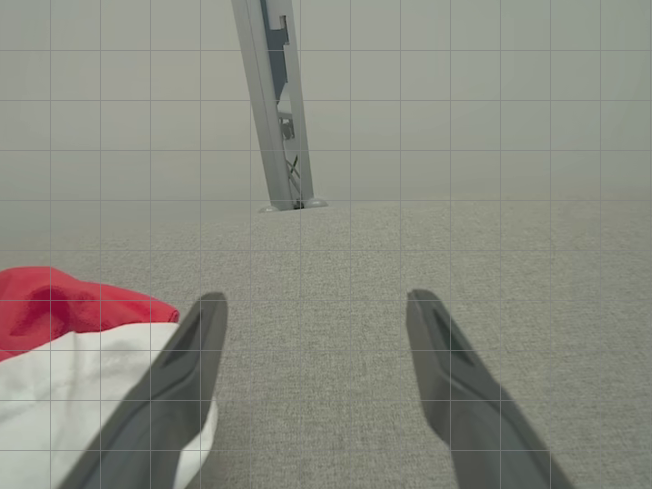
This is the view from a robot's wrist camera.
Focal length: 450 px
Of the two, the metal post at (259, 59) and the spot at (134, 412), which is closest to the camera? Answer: the spot at (134, 412)
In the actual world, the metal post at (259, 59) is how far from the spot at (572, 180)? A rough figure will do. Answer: 20 inches
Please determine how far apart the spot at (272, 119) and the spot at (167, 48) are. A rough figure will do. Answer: 7 inches
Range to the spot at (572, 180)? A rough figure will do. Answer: 28 inches
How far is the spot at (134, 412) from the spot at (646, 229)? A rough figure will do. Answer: 15 inches
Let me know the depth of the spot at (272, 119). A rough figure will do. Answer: 26 inches
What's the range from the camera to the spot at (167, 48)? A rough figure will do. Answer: 24 inches
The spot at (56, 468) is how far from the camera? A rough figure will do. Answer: 5 inches
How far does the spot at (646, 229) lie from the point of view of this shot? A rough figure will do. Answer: 13 inches
